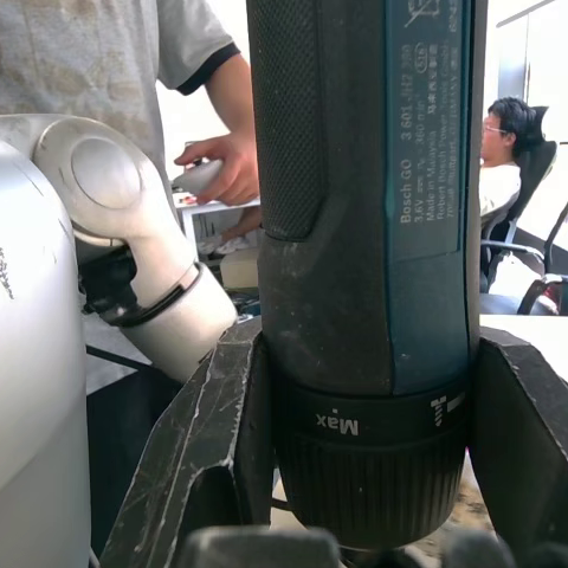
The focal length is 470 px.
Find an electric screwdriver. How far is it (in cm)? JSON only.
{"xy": [368, 88], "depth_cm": 6.0}
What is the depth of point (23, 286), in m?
0.158
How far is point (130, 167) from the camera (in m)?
0.244
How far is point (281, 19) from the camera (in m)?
0.063
